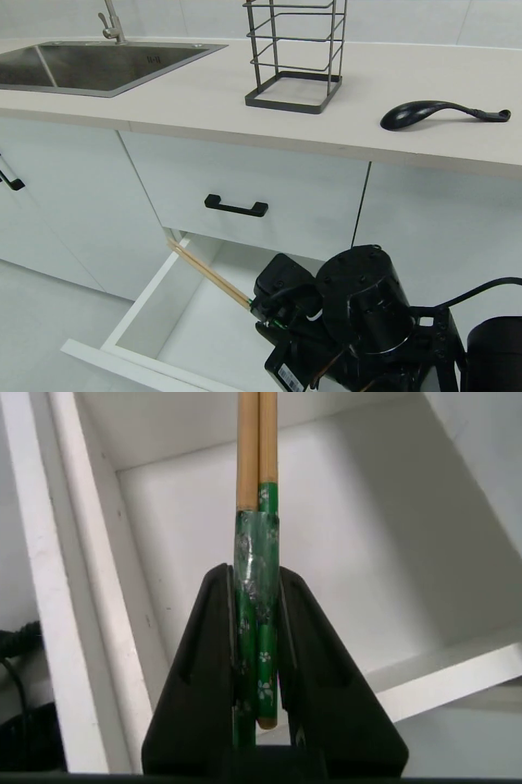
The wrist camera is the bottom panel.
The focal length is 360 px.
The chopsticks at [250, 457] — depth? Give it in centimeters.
I'd say 11.5 cm.
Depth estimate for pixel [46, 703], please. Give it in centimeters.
It's about 44.9 cm away.
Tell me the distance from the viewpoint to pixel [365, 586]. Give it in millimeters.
Pixel [365, 586] sits about 374 mm away.
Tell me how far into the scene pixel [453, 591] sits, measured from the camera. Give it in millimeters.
Roughly 382 mm.
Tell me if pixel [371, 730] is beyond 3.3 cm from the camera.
yes
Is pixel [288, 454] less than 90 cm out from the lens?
yes
